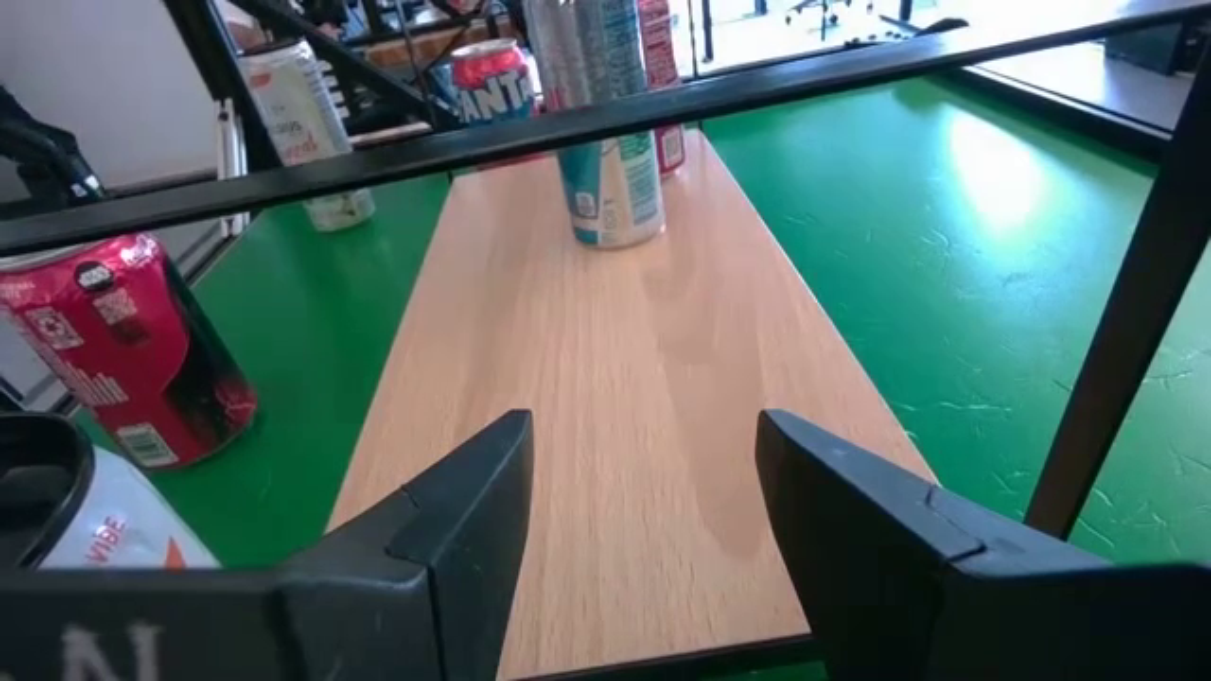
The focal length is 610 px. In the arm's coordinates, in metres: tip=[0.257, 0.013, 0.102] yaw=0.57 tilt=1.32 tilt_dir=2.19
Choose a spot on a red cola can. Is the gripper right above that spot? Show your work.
Red cola can: at (99, 303)
Going straight down, the gripper lands at: (700, 668)
Error right in the image ≈ -0.241 m
Error up in the image ≈ 0.148 m
Image right, in the arm's axes = (cos(yaw), sin(yaw)) = (cos(0.57), sin(0.57)) = (0.842, 0.540)
Image up, in the arm's axes = (-sin(yaw), cos(yaw)) = (-0.540, 0.842)
Move = error right · image right + error up · image up = -0.241 · (0.842, 0.540) + 0.148 · (-0.540, 0.842) = (-0.283, -0.006) m
New position = tip + move = (0.257, 0.013) + (-0.283, -0.006) = (-0.026, 0.007) m
Distance to move = √((-0.283)² + (-0.006)²) = 0.283 m
Lined up (within 0.02 m)? 0.283 ≥ 0.02, so no
